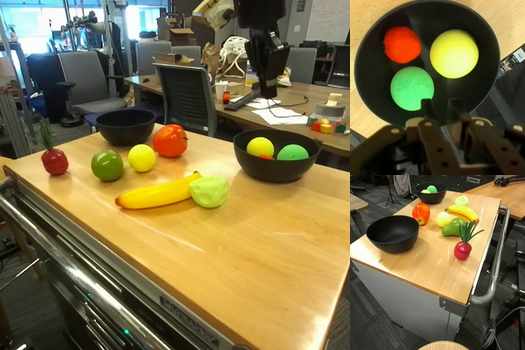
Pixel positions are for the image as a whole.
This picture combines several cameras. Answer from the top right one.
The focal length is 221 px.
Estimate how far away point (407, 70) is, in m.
0.281
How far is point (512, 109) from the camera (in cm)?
149.4
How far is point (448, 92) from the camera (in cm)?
32.0
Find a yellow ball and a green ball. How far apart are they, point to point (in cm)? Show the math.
Yellow ball: at (454, 54), depth ~ 25.3 cm
Green ball: at (411, 88), depth ~ 27.3 cm
Difference across the image ~ 6.1 cm
Depth difference = 27.3 - 25.3 = 2.0 cm
Distance = sqrt(difference across the image**2 + depth difference**2) = sqrt(6.1**2 + 2.0**2) = 6.4 cm
